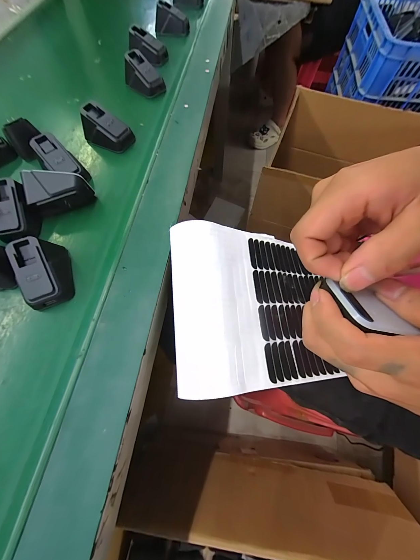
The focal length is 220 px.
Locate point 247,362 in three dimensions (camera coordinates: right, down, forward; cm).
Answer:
(3.5, 7.8, 21.4)

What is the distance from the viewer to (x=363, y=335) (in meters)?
0.124

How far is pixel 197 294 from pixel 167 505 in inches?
18.16

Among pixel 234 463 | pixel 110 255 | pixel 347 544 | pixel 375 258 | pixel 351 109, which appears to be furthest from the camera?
pixel 351 109

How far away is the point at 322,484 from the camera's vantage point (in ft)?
1.657

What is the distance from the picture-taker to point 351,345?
123mm

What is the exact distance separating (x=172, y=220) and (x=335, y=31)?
1249mm

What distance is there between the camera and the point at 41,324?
22.9 centimetres

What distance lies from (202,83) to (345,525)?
0.840 m

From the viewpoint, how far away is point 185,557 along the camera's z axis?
1.442 ft

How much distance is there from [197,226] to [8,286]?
0.693 feet

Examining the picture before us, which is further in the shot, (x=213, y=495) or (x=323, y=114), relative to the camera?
(x=323, y=114)

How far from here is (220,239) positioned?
23.8 cm

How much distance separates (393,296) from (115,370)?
0.225 m

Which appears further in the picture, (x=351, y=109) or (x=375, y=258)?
(x=351, y=109)

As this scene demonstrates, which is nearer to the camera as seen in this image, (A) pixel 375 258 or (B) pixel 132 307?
(A) pixel 375 258

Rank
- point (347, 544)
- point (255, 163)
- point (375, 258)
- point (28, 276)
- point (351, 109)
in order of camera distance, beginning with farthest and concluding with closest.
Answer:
point (255, 163)
point (351, 109)
point (347, 544)
point (28, 276)
point (375, 258)

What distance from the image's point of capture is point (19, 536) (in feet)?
0.536

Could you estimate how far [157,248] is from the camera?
258 mm

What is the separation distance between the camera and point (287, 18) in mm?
602

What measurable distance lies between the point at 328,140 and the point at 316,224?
724 mm

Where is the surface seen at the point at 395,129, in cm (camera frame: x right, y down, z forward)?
(51.9, -42.1, 61.7)

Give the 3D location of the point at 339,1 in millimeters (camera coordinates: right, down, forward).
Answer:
(481, -1035, 809)
